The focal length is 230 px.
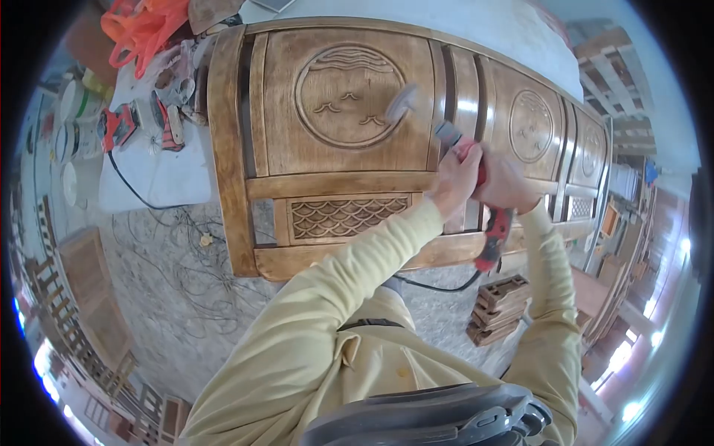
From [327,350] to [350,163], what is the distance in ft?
1.240

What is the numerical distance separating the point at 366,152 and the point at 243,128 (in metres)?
0.274

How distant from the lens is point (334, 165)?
0.475 metres

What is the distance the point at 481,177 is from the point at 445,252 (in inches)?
10.71

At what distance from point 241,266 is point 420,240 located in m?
0.406

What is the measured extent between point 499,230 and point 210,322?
1.785 meters

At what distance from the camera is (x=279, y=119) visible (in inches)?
15.86

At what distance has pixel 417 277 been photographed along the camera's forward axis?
1.487 m

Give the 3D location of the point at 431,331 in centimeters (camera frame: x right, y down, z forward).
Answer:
(59.9, 87.3, 165.3)

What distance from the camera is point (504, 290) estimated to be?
154.1 cm

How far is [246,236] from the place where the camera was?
478 millimetres

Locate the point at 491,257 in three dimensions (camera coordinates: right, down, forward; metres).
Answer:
(0.247, 0.061, 0.370)

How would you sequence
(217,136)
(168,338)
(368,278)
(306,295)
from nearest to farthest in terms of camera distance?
(306,295) → (368,278) → (217,136) → (168,338)

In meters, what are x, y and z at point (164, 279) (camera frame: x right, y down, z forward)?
(-1.362, 0.386, 1.143)

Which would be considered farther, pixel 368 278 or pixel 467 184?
pixel 467 184

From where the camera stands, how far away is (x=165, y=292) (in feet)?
3.826

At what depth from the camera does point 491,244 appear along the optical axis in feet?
1.214

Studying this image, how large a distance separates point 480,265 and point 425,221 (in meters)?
0.157

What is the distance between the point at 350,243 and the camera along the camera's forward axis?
1.028 feet

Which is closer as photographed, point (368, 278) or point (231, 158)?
point (368, 278)

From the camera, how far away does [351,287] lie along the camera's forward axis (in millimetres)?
278

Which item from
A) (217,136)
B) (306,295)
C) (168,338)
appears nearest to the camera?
(306,295)

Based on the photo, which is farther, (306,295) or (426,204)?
(426,204)
